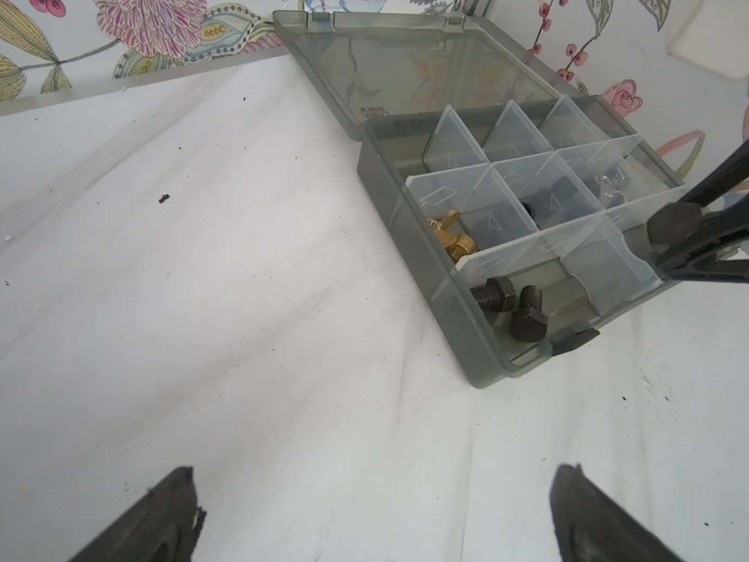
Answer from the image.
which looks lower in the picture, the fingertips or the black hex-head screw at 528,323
In the picture, the fingertips appear lower than the black hex-head screw at 528,323.
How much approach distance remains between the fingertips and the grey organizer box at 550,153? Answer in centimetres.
24.4 centimetres from the fingertips.
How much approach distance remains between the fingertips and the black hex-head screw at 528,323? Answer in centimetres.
15.0 centimetres from the fingertips.
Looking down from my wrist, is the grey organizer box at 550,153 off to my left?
no
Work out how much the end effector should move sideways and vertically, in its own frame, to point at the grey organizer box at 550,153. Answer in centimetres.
The in-plane displacement from the gripper axis to the grey organizer box at 550,153 amounts to 14.2 centimetres to the right and 4.3 centimetres up.
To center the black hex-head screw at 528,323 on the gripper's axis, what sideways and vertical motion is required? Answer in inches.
Shift 4.2 inches to the right and 1.9 inches down.
